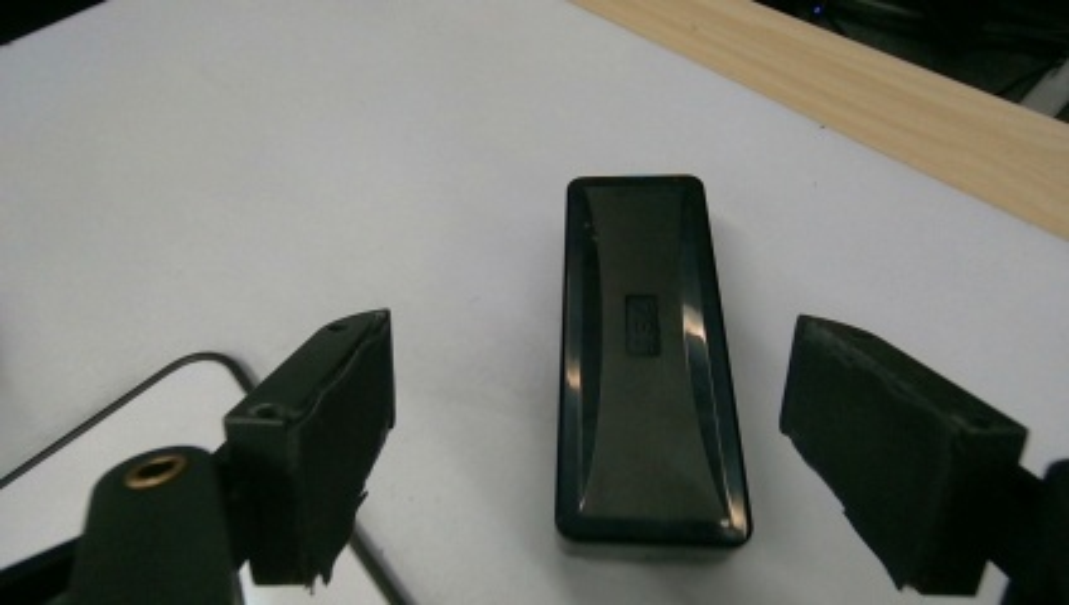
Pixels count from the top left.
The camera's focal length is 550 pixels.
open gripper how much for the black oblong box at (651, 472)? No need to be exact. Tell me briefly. Just about 5 centimeters.
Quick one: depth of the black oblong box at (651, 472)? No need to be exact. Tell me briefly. Its depth is about 14 centimeters.
